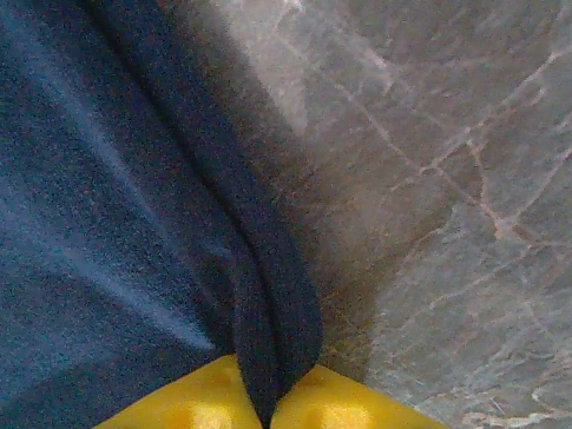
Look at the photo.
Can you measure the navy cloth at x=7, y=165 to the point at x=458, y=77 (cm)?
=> about 8.0 centimetres
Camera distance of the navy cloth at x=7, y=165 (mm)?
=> about 86 millimetres
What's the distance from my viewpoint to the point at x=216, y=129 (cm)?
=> about 7.3 centimetres
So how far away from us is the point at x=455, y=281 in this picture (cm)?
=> about 7.5 centimetres
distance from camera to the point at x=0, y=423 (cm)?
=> about 12.8 centimetres
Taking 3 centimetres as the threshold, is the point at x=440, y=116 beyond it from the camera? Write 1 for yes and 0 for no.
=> 1
